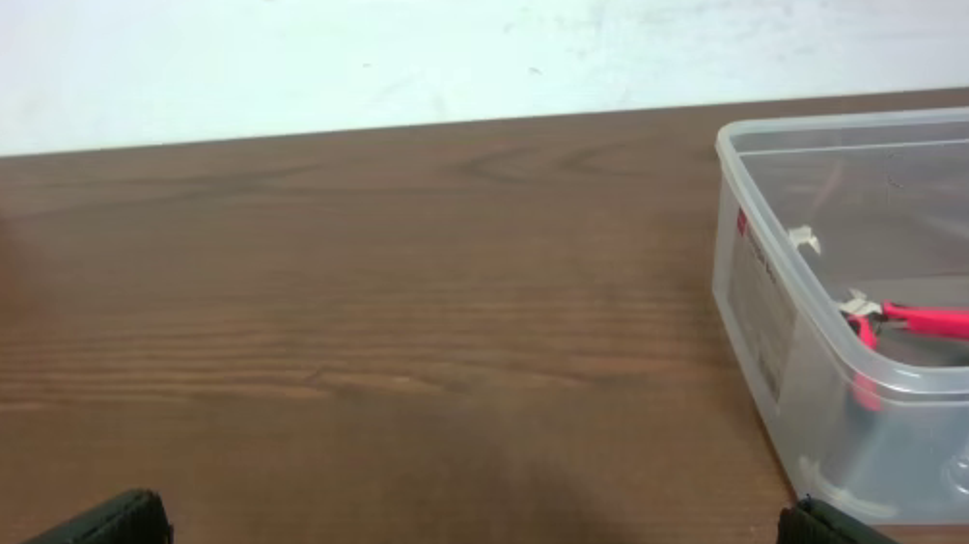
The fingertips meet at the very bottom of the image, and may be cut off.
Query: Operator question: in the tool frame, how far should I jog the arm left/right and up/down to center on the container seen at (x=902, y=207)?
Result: 9.2 inches right, 1.1 inches down
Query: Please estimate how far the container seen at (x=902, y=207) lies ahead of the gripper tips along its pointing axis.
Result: 10.2 inches
